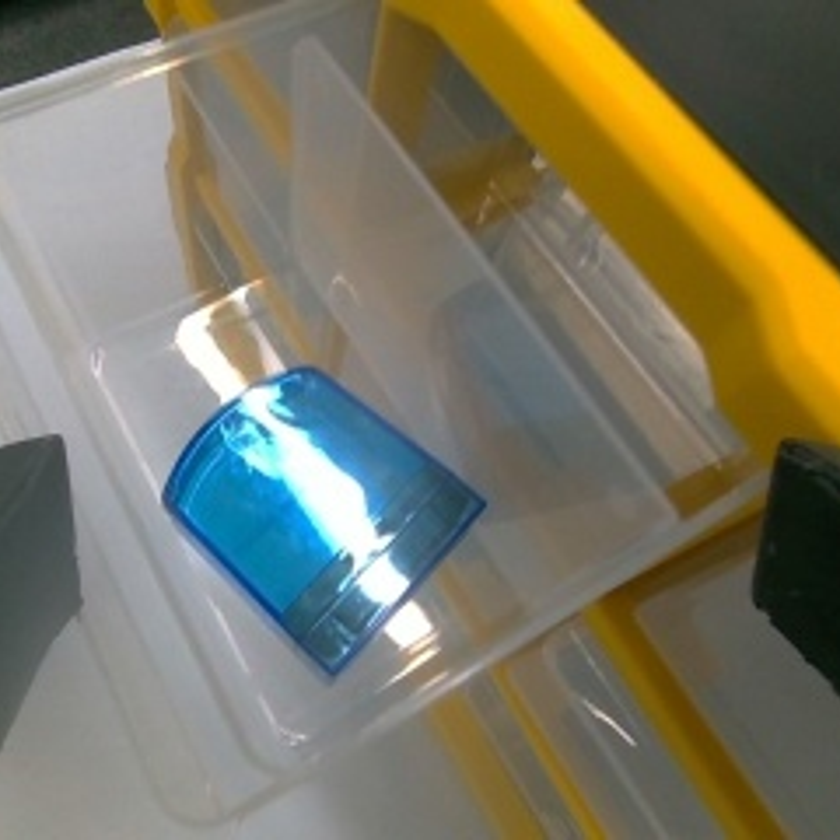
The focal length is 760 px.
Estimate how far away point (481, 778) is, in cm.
34.7
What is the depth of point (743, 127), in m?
0.107
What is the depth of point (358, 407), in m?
0.177
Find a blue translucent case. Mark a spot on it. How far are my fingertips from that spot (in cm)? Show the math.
Where the fingertips would meet: at (405, 463), depth ≈ 11.2 cm
Blue translucent case: at (306, 495), depth ≈ 16.8 cm
Ahead = object depth - fingertip depth = 16.8 - 11.2 = 5.6 cm
Right of the fingertips ≈ -1.7 cm
Down from the fingertips ≈ 1.0 cm
Total distance = √(ahead² + right² + down²) = √(5.6² + (-1.7)² + 1.0²) = 5.9 cm
